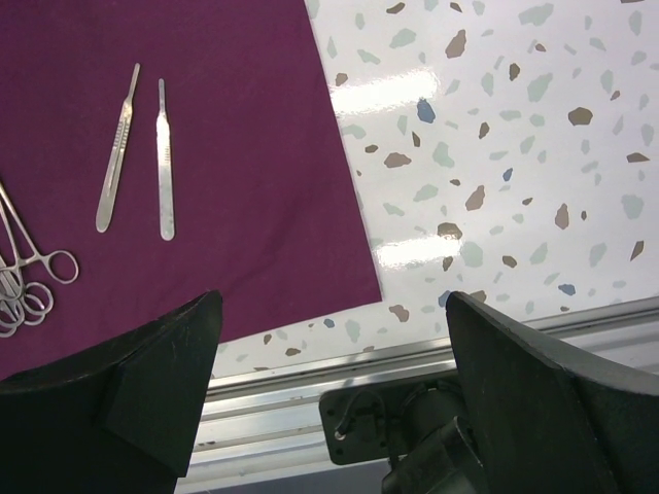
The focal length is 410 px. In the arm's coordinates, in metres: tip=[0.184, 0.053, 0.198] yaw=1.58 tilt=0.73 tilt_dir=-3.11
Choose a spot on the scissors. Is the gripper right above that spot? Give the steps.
Scissors: pixel (46, 259)
Spot straight below the gripper: (340, 242)
Gap right in the picture ≈ -0.246 m
Gap up in the picture ≈ -0.014 m
Picture right, in the arm's axes = (cos(yaw), sin(yaw)) = (cos(1.58), sin(1.58)) = (-0.009, 1.000)
Picture up, in the arm's axes = (-sin(yaw), cos(yaw)) = (-1.000, -0.009)
Move = gap right × picture right + gap up × picture up = -0.246 × (-0.009, 1.000) + (-0.014) × (-1.000, -0.009) = (0.016, -0.246) m
New position = tip + move = (0.184, 0.053) + (0.016, -0.246) = (0.200, -0.193) m
Length of the move = √(0.016² + (-0.246)²) = 0.247 m
Lined up (within 0.02 m)? 0.247 ≥ 0.02, so no
